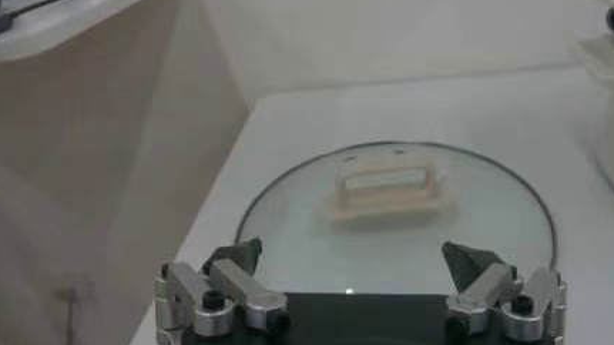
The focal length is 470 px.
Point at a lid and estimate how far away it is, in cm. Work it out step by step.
Pixel: (355, 217)
Endpoints: (244, 218), (549, 218)
Size in pixels = 549 - 244 = 305 px
Actual size ~ 27.9 cm
Depth = focal length * actual size / size in pixels = 470 * 27.9 / 305 = 43.0 cm
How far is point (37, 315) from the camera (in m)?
1.042
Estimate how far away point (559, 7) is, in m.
0.629
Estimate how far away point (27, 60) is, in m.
0.732
